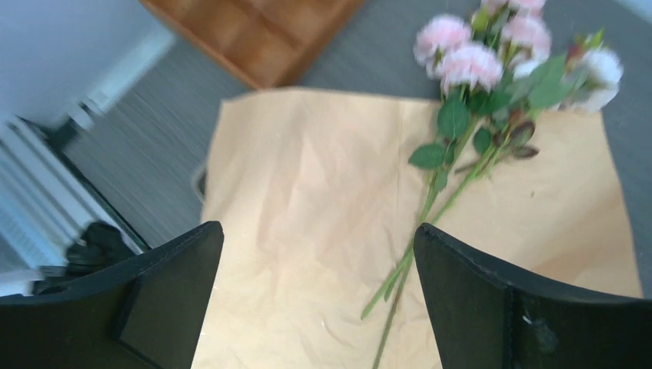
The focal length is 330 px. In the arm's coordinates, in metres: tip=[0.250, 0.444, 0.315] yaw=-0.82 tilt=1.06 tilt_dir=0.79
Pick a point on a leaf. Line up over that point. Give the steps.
Leaf: at (427, 157)
Going straight down, the gripper lands at: (336, 244)
Gap right in the image: about 0.110 m
Gap up in the image: about 0.099 m
Image right, in the arm's axes = (cos(yaw), sin(yaw)) = (cos(-0.82), sin(-0.82)) = (0.682, -0.731)
Image up, in the arm's axes = (-sin(yaw), cos(yaw)) = (0.731, 0.682)
Move = gap right * image right + gap up * image up = 0.110 * (0.682, -0.731) + 0.099 * (0.731, 0.682) = (0.147, -0.013) m
New position = tip + move = (0.250, 0.444) + (0.147, -0.013) = (0.397, 0.431) m
Distance to move = sqrt(0.147^2 + (-0.013)^2) = 0.148 m
Lined up to begin with (within 0.02 m)? 0.148 >= 0.02, so no
